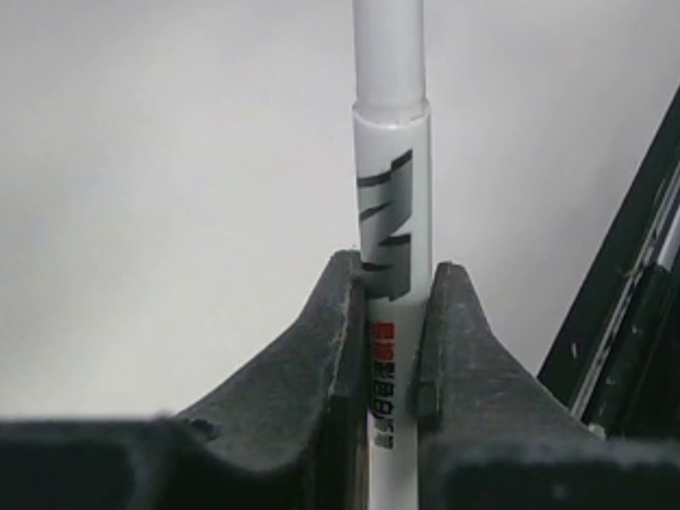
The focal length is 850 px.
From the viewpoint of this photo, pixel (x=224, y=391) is 0.09 m away.
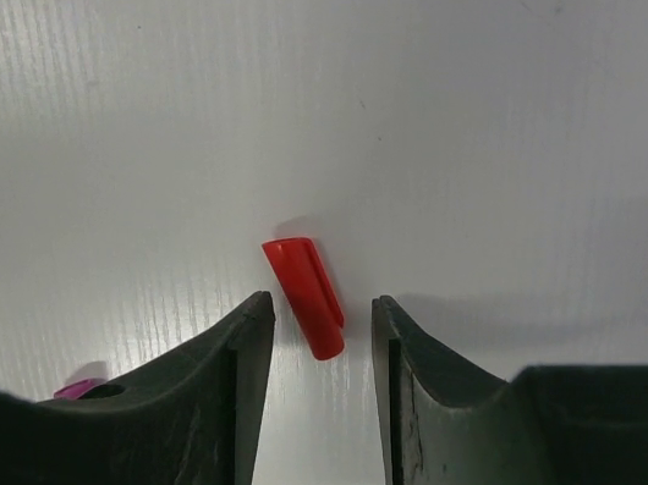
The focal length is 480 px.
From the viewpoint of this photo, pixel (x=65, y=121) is 0.15 m away.
